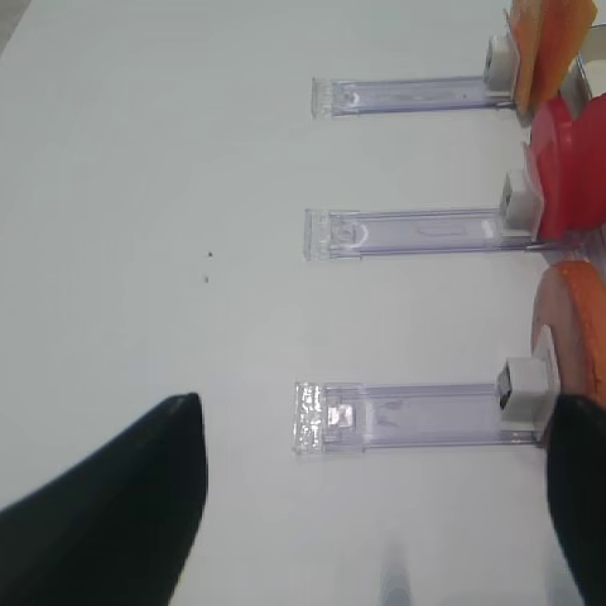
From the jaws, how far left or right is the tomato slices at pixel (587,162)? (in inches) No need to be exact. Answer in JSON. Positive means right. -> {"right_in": 5}
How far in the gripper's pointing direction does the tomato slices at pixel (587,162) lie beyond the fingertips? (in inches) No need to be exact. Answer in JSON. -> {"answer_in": 10}
